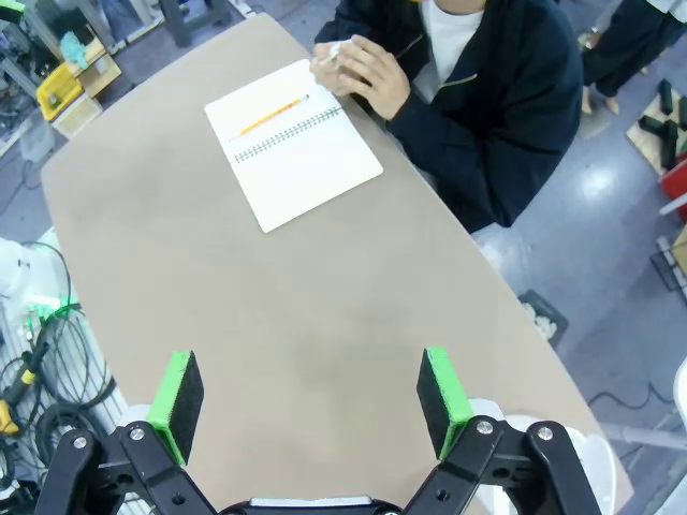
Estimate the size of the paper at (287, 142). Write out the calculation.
Actual span ≈ 20.9 cm
Opposite edges: (233, 170), (345, 114)
Apparent span = √((345 - 233)² + (170 - 114)²) = 125 px
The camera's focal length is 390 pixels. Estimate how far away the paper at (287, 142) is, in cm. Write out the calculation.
Depth = focal length · actual span / apparent span = 390 · 20.9 / 125 = 65.2 cm
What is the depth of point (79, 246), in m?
0.603
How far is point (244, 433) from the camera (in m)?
0.526
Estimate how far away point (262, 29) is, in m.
0.690
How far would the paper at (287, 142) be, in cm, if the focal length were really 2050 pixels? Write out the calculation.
Depth = focal length · actual span / apparent span = 2050 · 20.9 / 125 = 342.8 cm
